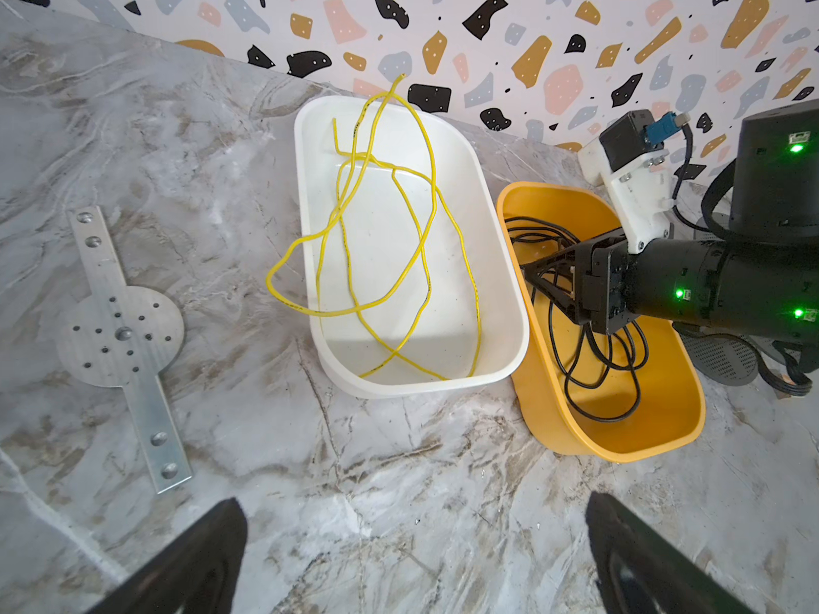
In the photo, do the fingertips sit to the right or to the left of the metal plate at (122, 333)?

right

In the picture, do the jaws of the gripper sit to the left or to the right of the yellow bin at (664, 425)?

left

